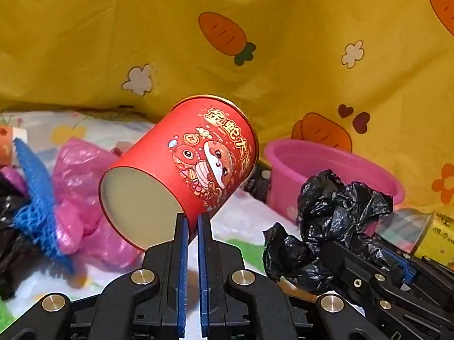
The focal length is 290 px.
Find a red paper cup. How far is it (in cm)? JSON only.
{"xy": [195, 159], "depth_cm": 13.5}
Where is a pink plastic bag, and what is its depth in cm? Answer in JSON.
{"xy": [74, 209], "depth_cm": 20.7}
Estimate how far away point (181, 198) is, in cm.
12.4
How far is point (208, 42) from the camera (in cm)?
62.3
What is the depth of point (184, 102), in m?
0.18
